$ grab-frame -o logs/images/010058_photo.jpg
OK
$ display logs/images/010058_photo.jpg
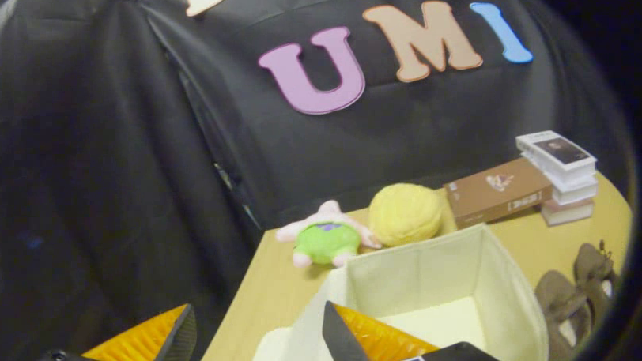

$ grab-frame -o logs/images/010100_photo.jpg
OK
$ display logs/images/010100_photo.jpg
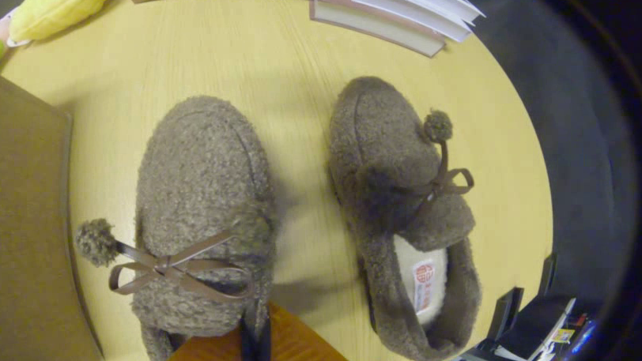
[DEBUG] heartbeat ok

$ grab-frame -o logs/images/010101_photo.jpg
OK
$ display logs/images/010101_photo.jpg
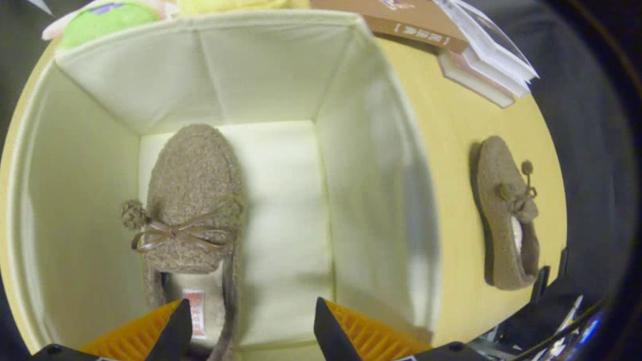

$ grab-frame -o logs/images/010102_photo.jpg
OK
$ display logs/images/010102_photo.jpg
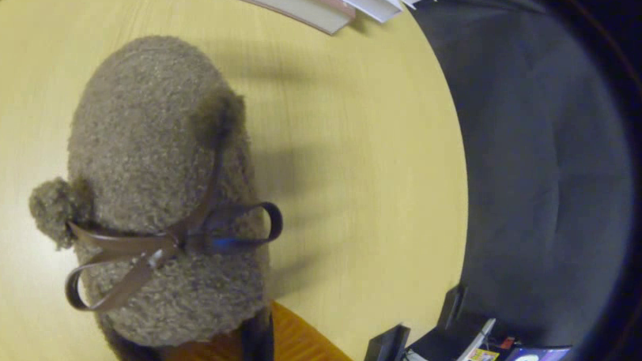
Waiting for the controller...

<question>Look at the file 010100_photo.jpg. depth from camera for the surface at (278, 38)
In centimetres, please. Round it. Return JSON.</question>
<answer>{"answer_cm": 23}</answer>
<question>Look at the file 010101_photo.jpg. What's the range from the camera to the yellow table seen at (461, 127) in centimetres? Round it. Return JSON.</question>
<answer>{"answer_cm": 36}</answer>
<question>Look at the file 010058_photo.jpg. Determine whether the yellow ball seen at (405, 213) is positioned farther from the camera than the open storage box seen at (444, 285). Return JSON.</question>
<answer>{"answer": true}</answer>
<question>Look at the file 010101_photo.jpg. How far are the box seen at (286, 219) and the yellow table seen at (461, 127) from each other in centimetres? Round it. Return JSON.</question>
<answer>{"answer_cm": 31}</answer>
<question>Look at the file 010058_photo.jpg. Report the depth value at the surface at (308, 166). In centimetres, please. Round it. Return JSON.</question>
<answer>{"answer_cm": 97}</answer>
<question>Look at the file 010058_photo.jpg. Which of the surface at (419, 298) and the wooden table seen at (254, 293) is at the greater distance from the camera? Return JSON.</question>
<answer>{"answer": "wooden table seen at (254, 293)"}</answer>
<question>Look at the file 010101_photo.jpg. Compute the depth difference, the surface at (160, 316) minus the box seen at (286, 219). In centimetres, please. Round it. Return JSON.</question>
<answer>{"answer_cm": -15}</answer>
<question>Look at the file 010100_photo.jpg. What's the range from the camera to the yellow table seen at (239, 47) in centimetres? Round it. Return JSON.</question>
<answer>{"answer_cm": 22}</answer>
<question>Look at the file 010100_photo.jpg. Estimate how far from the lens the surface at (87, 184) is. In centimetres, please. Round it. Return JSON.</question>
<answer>{"answer_cm": 14}</answer>
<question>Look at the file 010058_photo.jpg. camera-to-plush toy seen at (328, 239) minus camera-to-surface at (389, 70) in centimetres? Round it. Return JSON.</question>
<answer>{"answer_cm": -29}</answer>
